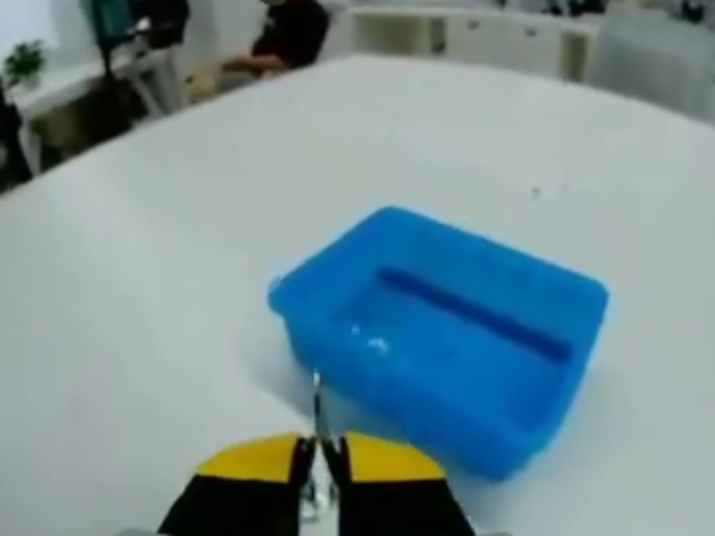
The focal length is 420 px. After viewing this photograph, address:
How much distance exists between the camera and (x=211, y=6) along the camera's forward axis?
3286 millimetres

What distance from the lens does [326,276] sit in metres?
0.272

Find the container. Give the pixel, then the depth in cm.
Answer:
(441, 328), 27.9 cm

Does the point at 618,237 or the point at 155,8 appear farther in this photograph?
the point at 155,8

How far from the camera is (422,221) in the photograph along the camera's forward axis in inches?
11.32

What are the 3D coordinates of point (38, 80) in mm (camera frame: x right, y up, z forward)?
(-2109, 1211, 1991)

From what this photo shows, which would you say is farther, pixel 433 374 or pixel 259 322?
pixel 259 322

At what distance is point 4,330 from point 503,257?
41.5 cm

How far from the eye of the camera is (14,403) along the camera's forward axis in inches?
8.69

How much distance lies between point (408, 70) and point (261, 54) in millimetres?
1235

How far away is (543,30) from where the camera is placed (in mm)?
1895

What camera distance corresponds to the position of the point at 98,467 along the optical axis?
195mm

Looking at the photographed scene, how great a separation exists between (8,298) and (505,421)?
0.435m

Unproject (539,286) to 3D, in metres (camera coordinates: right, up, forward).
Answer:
(0.115, -0.014, 0.249)

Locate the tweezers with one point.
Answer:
(316,407)

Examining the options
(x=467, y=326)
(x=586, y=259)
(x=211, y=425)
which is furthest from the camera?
(x=586, y=259)

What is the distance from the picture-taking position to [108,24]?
4.284 ft

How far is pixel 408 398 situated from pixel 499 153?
1.294 feet

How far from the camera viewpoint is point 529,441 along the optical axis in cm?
15.7
